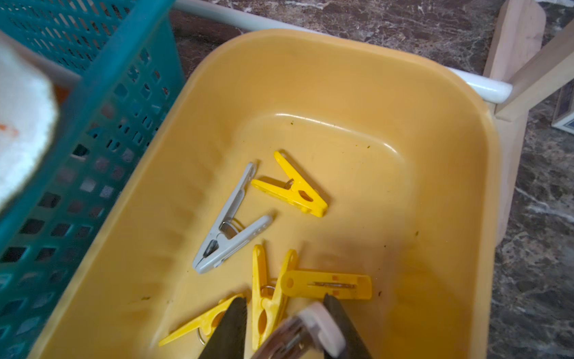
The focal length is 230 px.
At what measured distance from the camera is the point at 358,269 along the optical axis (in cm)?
15.1

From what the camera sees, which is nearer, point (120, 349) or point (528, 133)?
point (120, 349)

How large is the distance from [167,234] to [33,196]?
0.073m

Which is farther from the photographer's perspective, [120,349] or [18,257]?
[120,349]

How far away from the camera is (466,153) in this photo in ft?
0.382

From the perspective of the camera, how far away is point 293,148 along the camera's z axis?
7.18 inches

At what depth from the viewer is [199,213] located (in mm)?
164

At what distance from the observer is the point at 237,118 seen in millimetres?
177

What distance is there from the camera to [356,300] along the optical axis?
0.145m

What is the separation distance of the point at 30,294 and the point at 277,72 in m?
0.170

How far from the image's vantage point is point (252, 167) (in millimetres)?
174

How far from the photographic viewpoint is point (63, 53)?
0.201 meters

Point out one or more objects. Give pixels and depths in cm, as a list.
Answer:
- blurred pale clothespin (319, 324): 8.1 cm
- yellow tray (418, 108): 14.0 cm

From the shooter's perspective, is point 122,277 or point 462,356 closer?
point 462,356

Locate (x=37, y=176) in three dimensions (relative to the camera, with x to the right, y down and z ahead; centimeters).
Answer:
(-8.2, -0.1, 7.3)

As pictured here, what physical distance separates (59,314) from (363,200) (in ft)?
0.559

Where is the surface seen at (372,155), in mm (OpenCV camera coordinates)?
(65, -17, 174)

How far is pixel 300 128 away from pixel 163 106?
0.100 metres
